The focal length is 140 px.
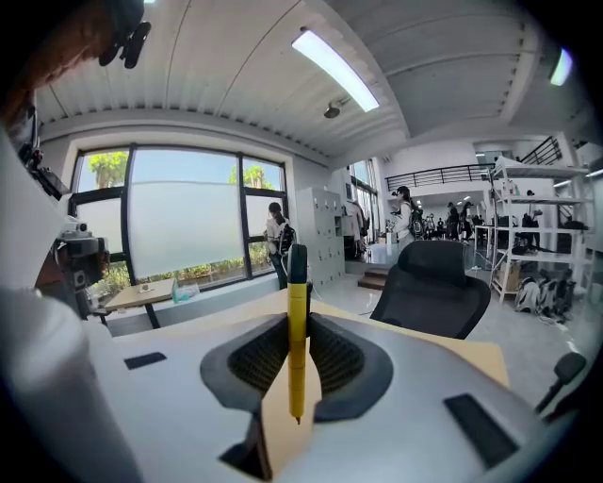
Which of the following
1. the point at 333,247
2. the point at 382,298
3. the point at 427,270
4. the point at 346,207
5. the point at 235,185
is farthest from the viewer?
the point at 346,207

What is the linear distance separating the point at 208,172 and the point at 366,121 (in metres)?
2.74

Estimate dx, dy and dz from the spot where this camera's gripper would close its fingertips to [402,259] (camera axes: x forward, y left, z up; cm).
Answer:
(53.0, -53.4, -3.2)

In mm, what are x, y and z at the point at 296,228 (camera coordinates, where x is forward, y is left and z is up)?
(2721, 68, 280)

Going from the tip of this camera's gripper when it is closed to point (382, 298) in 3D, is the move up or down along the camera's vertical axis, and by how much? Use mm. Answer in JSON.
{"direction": "down", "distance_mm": 260}

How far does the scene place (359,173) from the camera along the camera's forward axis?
479.2 centimetres

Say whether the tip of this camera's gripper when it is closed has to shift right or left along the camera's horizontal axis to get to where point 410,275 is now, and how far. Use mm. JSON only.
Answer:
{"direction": "right", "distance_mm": 557}

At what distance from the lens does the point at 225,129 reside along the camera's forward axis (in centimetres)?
161.8

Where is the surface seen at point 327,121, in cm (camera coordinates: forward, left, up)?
(190.9, -45.4, 201.3)

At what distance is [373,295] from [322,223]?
153.1 cm

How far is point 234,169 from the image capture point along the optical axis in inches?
85.33

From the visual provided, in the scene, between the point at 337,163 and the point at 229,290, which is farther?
the point at 337,163

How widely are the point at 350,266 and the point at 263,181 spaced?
2.60 meters

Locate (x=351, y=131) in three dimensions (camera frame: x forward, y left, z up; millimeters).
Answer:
(2162, -964, 2071)

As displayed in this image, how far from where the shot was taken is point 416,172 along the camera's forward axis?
3954mm

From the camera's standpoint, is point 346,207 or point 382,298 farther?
point 346,207

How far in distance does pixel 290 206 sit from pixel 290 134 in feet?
4.45

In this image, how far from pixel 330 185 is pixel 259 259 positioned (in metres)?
2.47

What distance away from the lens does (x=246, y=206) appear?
2309 millimetres

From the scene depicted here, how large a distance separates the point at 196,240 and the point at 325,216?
217.2 cm

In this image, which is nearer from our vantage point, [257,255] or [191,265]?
[191,265]

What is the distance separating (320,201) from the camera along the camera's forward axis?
2.46 metres

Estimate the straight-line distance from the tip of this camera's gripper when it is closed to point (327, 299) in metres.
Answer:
2.36

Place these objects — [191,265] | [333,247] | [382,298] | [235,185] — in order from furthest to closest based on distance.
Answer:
[333,247]
[235,185]
[191,265]
[382,298]

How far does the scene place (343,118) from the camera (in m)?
1.83

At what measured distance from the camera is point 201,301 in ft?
5.26

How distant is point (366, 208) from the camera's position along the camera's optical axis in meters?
4.89
